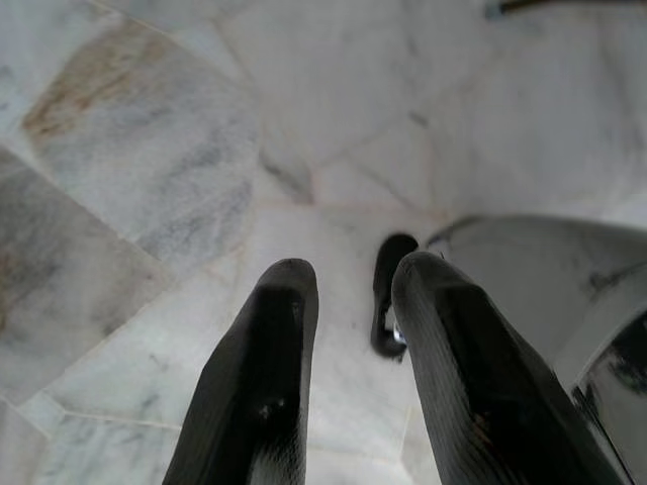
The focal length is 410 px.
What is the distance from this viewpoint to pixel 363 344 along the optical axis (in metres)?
0.673

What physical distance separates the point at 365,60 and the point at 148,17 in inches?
15.45

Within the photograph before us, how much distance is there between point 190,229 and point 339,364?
334 millimetres

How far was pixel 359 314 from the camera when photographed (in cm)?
67.7

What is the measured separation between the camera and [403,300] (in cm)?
9.6

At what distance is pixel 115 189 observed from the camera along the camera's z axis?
70.1 cm

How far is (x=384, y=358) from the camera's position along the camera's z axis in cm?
67.2

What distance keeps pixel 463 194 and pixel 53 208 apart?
0.701 meters

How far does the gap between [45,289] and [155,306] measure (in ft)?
0.628

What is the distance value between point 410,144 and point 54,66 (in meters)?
0.642

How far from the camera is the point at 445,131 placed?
27.52 inches

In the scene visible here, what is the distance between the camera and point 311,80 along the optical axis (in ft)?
2.322

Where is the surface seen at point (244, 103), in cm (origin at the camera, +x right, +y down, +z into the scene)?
(-14.4, -23.9, 70.6)

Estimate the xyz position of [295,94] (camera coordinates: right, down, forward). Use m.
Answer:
(-0.055, -0.255, 0.706)

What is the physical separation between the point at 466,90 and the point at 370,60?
174 millimetres

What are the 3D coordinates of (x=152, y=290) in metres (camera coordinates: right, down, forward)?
(-0.294, 0.081, 0.688)

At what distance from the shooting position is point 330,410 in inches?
26.24

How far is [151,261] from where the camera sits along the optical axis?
69.1cm
